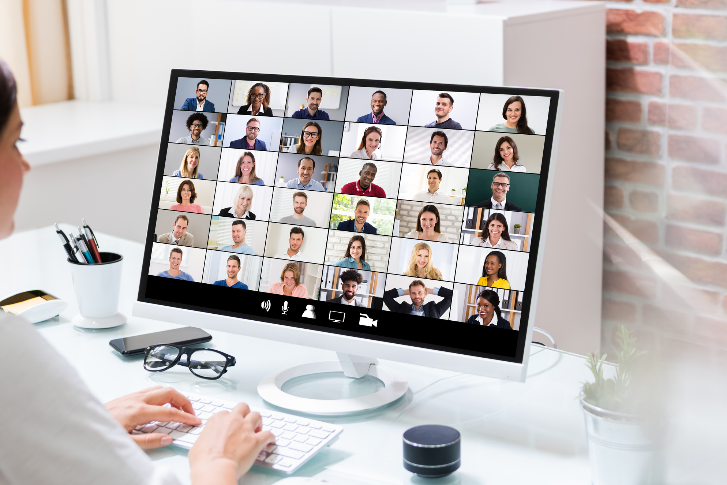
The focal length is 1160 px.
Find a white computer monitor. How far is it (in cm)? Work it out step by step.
Pixel: (354, 216)
Endpoints: (153, 196), (543, 231)
Size in the image = √((543 - 153)² + (231 - 196)²) = 392 px
Real size ≈ 50.4 cm
Distance = focal length · real size / size in the image = 1160 · 50.4 / 392 = 149.1 cm
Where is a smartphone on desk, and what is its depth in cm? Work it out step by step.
Pixel: (158, 339)
Endpoints: (109, 346), (209, 334)
Size in the image = √((209 - 109)² + (346 - 334)²) = 101 px
Real size ≈ 14.8 cm
Distance = focal length · real size / size in the image = 1160 · 14.8 / 101 = 170.0 cm
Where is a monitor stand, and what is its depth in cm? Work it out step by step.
Pixel: (334, 404)
Endpoints: (257, 391), (405, 383)
Size in the image = √((405 - 257)² + (391 - 383)²) = 148 px
Real size ≈ 19.6 cm
Distance = focal length · real size / size in the image = 1160 · 19.6 / 148 = 153.6 cm
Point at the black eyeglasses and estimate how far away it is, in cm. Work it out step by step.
Pixel: (188, 359)
Endpoints: (146, 356), (236, 364)
Size in the image = √((236 - 146)² + (364 - 356)²) = 90 px
Real size ≈ 12.6 cm
Distance = focal length · real size / size in the image = 1160 · 12.6 / 90 = 162.4 cm
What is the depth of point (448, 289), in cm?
143.4
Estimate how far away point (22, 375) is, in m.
1.073
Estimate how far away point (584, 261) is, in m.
2.346
